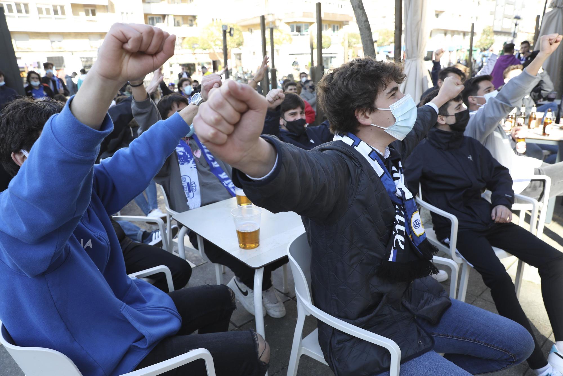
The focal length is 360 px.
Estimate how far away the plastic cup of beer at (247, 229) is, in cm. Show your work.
Edges: (246, 205), (246, 249)
True span ≈ 22.4 cm
Span in the image = 249 - 205 = 44 px
Distance = focal length · true span / span in the image = 360 · 22.4 / 44 = 183.3 cm
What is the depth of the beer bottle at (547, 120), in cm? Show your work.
Edges: (549, 108), (546, 136)
True span ≈ 30.0 cm
Span in the image = √((549 - 546)² + (136 - 108)²) = 28 px
Distance = focal length · true span / span in the image = 360 · 30.0 / 28 = 385.7 cm
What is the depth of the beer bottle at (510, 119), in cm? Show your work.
Edges: (513, 108), (507, 132)
True span ≈ 28.2 cm
Span in the image = √((513 - 507)² + (132 - 108)²) = 25 px
Distance = focal length · true span / span in the image = 360 · 28.2 / 25 = 406.1 cm
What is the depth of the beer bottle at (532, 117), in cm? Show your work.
Edges: (533, 106), (531, 128)
True span ≈ 27.2 cm
Span in the image = √((533 - 531)² + (128 - 106)²) = 22 px
Distance = focal length · true span / span in the image = 360 · 27.2 / 22 = 445.1 cm
